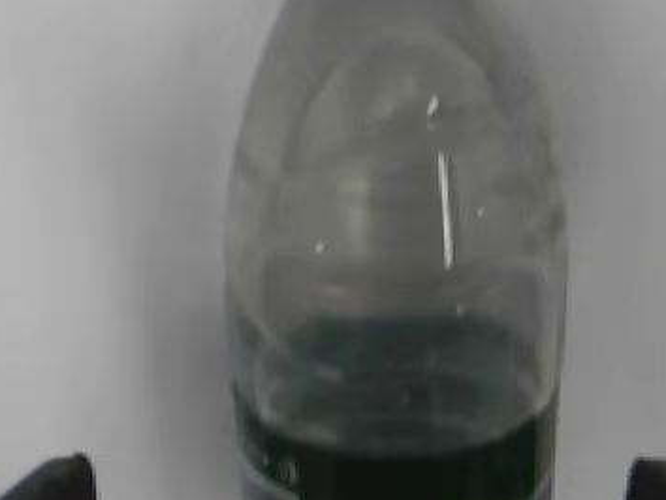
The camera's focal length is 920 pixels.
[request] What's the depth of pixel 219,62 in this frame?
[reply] About 17.6 cm.
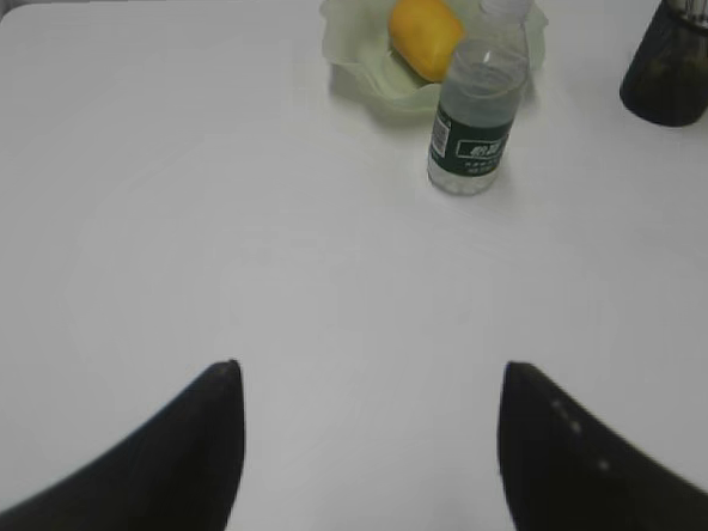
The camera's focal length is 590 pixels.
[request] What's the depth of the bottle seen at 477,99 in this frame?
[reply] About 39.8 cm.
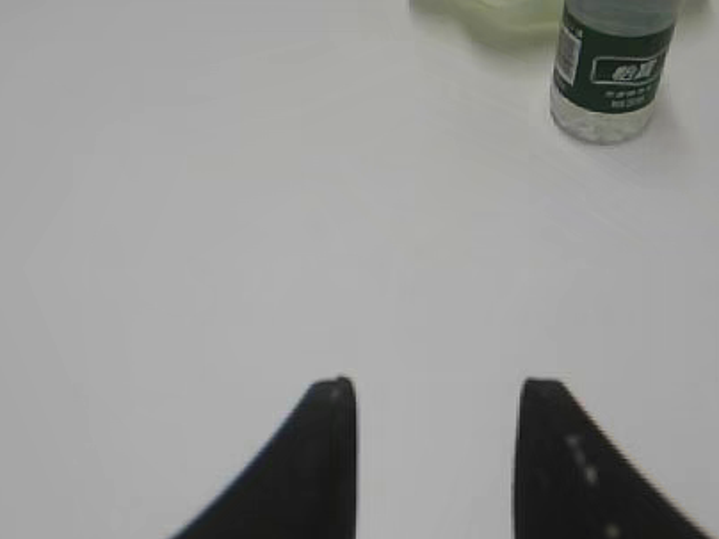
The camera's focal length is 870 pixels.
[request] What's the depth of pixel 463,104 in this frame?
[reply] About 50.9 cm.
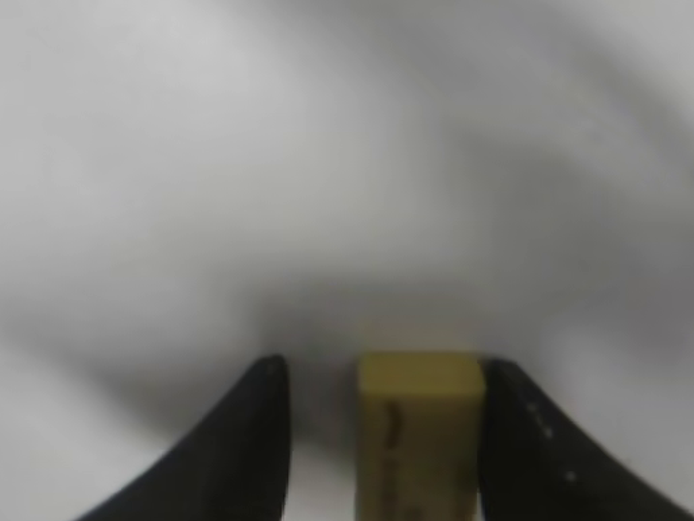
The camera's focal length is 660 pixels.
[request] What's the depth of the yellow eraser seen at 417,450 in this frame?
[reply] About 10.8 cm.
